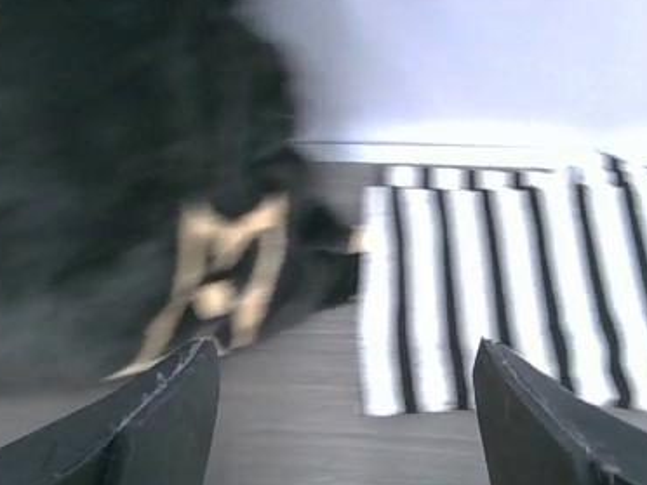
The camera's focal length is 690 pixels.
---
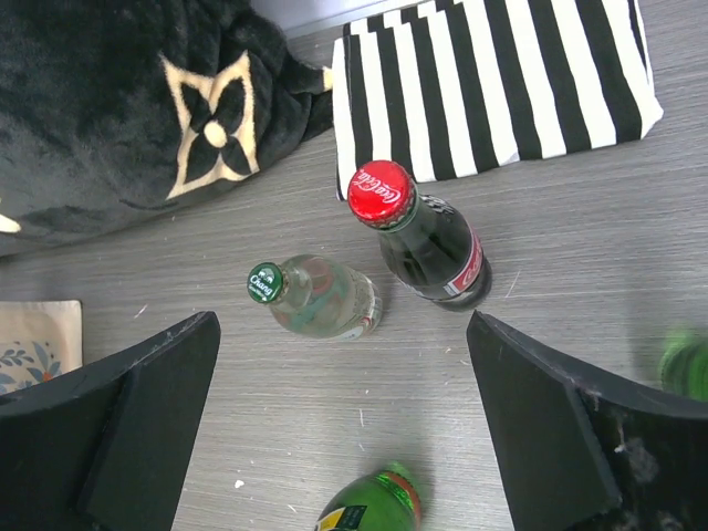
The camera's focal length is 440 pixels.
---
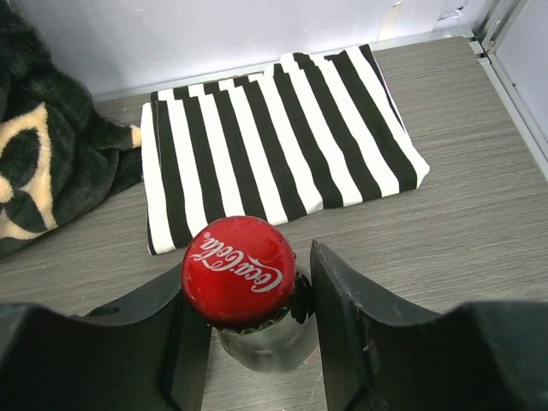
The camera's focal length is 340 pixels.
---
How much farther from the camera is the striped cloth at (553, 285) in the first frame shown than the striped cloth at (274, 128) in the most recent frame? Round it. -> 14 centimeters.
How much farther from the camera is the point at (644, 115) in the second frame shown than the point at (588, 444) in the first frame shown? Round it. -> 26 centimeters.
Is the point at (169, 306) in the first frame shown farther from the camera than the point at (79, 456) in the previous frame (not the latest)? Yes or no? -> Yes.
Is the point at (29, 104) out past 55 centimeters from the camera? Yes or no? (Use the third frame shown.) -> No.
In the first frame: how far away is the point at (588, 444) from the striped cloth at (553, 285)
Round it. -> 45 centimeters.
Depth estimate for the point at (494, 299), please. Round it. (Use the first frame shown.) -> 51 centimeters.
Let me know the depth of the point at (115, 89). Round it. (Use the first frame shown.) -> 33 centimeters.
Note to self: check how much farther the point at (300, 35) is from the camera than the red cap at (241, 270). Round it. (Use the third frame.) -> 34 centimeters.
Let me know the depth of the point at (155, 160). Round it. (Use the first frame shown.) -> 36 centimeters.
